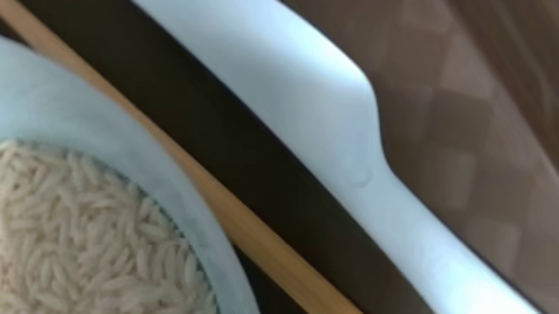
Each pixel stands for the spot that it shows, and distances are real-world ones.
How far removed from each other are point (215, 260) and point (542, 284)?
69 mm

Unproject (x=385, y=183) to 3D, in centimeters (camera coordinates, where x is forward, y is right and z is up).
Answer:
(11.2, 2.2, -0.5)

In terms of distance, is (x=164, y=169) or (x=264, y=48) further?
(x=264, y=48)

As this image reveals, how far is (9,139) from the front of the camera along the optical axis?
0.107m

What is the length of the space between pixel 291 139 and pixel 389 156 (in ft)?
0.070

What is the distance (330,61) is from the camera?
0.378 ft

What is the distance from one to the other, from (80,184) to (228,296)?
36 mm

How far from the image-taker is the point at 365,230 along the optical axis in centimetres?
11.5

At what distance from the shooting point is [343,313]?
0.365 feet

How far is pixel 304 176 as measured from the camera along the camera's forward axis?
0.116 meters

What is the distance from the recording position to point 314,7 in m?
0.121

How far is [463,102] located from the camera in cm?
11.8

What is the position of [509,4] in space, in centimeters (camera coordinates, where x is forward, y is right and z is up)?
(11.8, 4.9, 3.3)

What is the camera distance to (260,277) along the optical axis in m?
0.114

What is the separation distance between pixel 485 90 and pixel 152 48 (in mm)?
72

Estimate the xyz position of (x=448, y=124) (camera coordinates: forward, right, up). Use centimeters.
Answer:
(11.8, 3.6, 0.7)

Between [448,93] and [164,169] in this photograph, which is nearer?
[164,169]

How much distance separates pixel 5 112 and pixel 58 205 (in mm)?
20

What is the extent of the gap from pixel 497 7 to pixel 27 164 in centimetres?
10.2

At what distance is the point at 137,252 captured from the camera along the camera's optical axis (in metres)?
0.102
